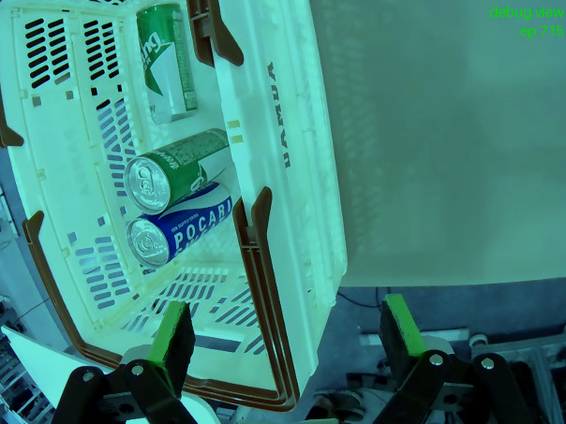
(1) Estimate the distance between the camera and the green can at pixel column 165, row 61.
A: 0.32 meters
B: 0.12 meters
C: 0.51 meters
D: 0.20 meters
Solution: A
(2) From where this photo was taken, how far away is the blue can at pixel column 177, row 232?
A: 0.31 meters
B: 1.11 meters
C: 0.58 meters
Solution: A
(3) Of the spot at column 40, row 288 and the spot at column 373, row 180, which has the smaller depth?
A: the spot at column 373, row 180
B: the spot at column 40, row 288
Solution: A
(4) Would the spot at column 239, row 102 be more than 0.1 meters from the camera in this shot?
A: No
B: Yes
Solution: B
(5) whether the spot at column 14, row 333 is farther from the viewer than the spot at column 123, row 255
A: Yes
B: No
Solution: A
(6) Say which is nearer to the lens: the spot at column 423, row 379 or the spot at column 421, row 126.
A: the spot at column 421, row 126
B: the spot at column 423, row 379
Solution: B
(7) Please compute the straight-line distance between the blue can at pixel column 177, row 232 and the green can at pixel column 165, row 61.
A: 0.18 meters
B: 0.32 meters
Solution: A
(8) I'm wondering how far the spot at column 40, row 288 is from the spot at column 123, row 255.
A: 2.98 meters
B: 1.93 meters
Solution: A
